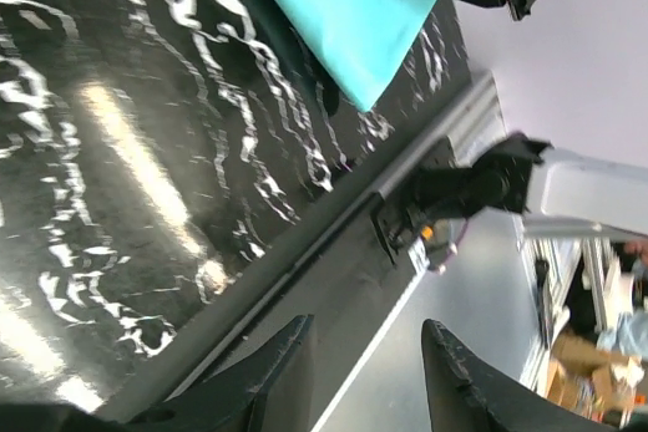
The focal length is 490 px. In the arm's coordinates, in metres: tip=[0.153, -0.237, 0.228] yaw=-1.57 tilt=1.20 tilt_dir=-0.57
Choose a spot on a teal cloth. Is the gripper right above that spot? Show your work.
Teal cloth: pixel (360, 10)
Where the gripper would land: (59, 298)
Offset right in the picture ≈ 0.213 m
Offset up in the picture ≈ 0.251 m
Picture right, in the arm's axes = (cos(yaw), sin(yaw)) = (cos(-1.57), sin(-1.57)) = (0.001, -1.000)
Picture up, in the arm's axes = (-sin(yaw), cos(yaw)) = (1.000, 0.001)
Move = offset right · picture right + offset up · picture up = 0.213 · (0.001, -1.000) + 0.251 · (1.000, 0.001) = (0.251, -0.213) m
New position = tip + move = (0.153, -0.237) + (0.251, -0.213) = (0.404, -0.450) m
Distance to move = √(0.251² + (-0.213)²) = 0.329 m
Lined up (within 0.02 m)? 0.329 ≥ 0.02, so no
